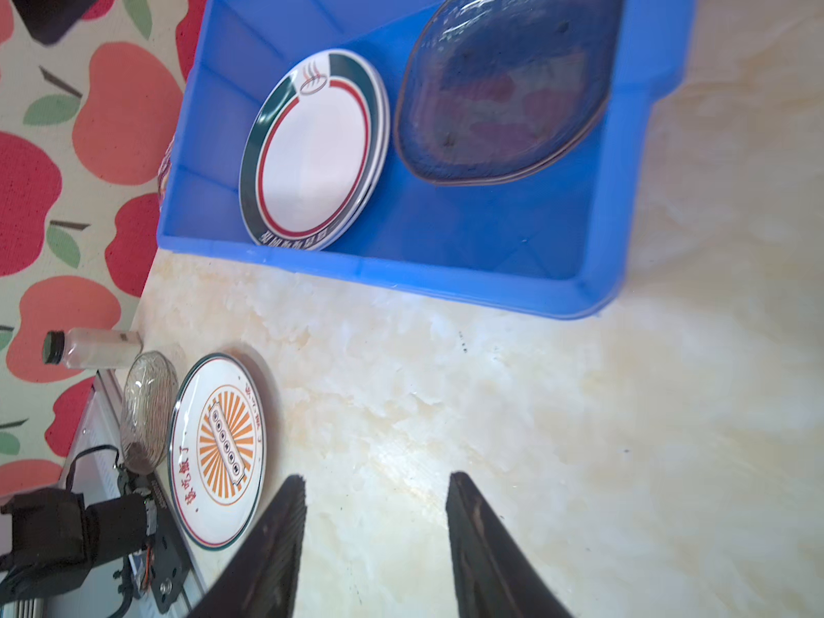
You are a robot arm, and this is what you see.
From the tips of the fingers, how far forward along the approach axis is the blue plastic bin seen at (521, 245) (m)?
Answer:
0.147 m
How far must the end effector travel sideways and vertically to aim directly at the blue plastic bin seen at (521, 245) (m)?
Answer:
Right 0.096 m, up 0.015 m
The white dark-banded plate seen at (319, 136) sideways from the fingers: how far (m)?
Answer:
Left 0.049 m
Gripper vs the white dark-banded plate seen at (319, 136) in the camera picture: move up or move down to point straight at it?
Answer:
Up
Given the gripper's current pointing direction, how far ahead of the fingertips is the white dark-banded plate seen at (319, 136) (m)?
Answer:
0.298 m
